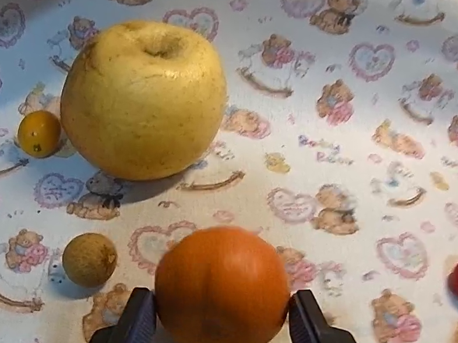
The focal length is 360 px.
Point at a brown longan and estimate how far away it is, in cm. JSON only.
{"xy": [89, 258], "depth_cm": 13.9}
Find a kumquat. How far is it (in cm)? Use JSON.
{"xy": [38, 133], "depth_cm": 18.5}
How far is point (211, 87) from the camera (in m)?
0.165
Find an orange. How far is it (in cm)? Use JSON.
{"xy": [220, 291], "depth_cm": 10.3}
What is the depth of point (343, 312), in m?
0.159
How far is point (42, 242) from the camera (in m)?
0.163
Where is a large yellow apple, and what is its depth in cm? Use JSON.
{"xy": [143, 100], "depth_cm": 15.0}
